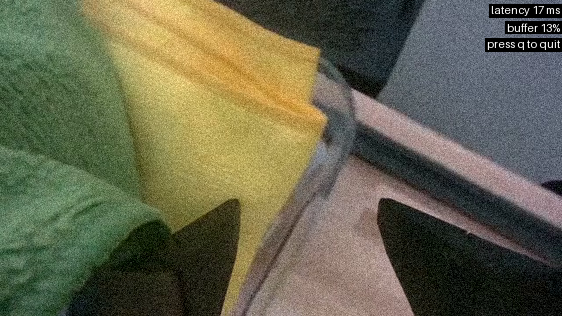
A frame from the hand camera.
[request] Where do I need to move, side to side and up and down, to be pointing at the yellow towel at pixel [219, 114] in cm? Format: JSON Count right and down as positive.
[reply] {"right_cm": -3.8, "down_cm": -3.1}
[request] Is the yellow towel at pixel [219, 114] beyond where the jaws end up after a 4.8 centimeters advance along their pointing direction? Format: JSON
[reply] {"answer": false}
